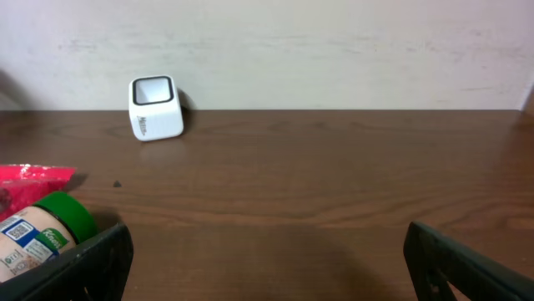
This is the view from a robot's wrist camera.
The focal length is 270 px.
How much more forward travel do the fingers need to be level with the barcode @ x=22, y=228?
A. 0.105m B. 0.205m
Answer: A. 0.105m
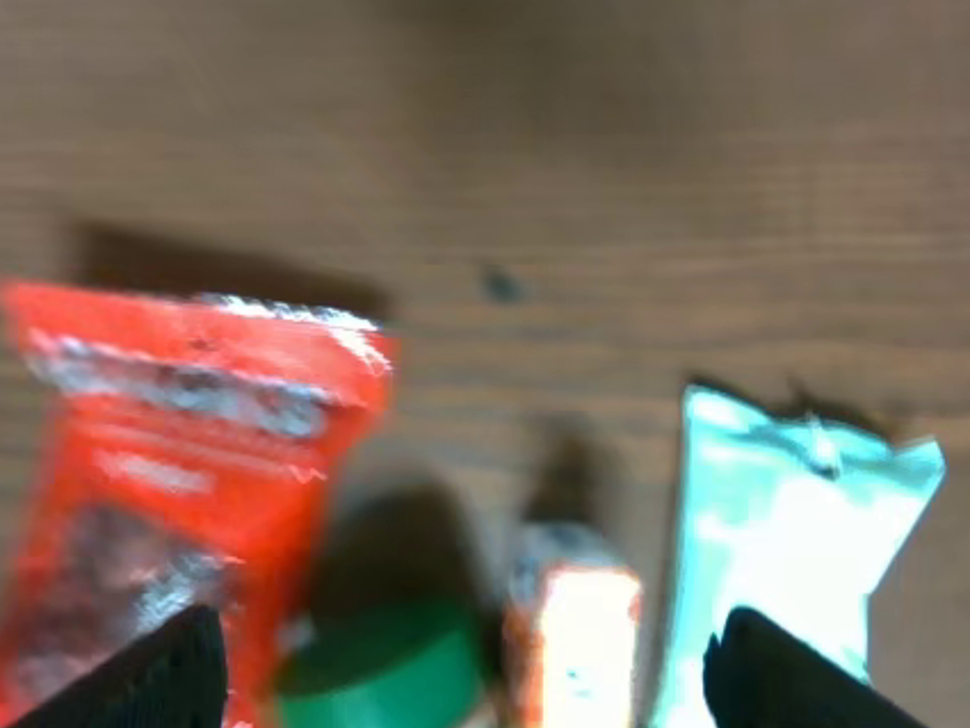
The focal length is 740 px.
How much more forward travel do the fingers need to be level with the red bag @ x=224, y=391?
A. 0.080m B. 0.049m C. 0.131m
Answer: C. 0.131m
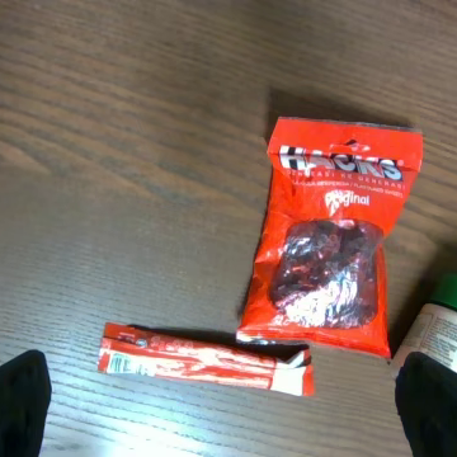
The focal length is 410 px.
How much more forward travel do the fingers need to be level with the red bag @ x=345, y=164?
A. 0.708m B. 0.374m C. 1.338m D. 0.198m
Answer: D. 0.198m
